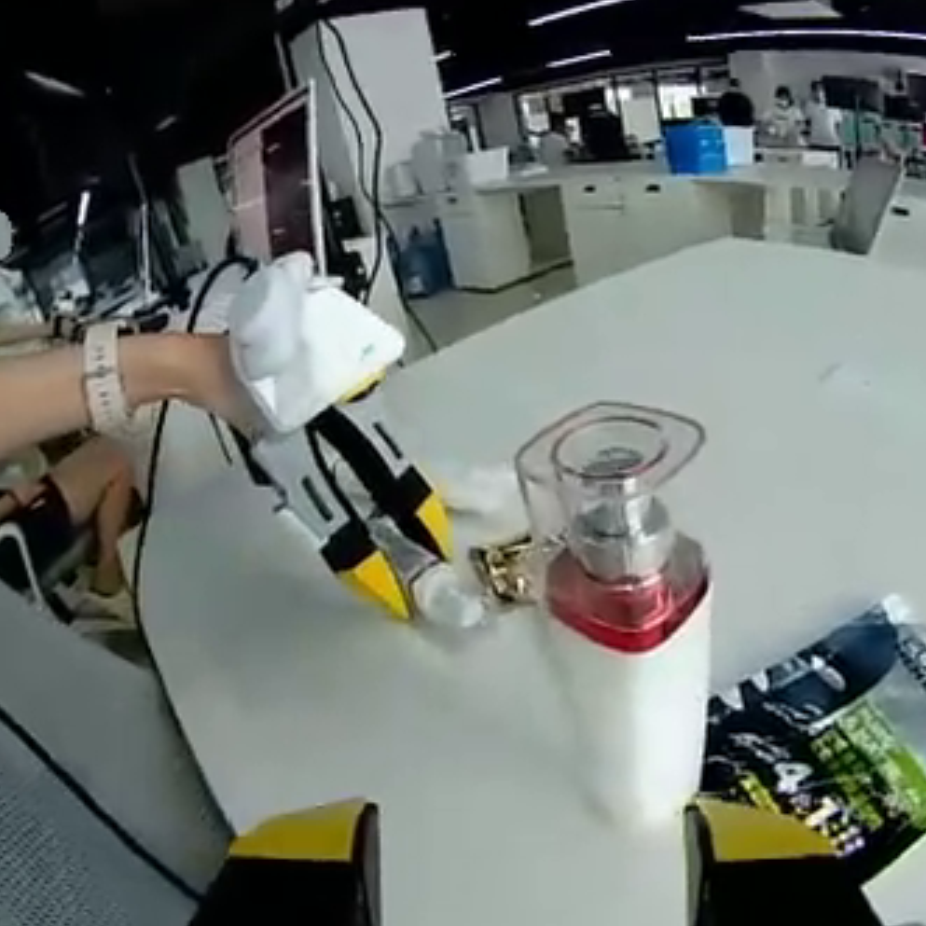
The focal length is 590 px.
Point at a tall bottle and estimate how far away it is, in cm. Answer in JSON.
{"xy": [628, 580], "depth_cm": 14.0}
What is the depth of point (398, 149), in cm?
351.6
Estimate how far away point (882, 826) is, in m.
0.186
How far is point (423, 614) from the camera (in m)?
0.337
